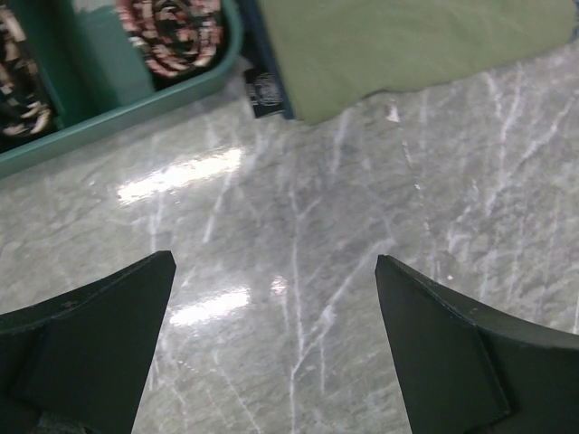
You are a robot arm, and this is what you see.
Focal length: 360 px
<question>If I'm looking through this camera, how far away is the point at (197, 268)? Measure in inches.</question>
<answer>12.3 in.</answer>
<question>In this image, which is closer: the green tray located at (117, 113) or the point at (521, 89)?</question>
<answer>The green tray located at (117, 113).</answer>
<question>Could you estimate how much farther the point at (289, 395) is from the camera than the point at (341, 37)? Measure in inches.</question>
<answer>2.3 in.</answer>
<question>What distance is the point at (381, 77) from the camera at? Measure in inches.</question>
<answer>10.9 in.</answer>
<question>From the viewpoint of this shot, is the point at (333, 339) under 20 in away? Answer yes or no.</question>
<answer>Yes.</answer>
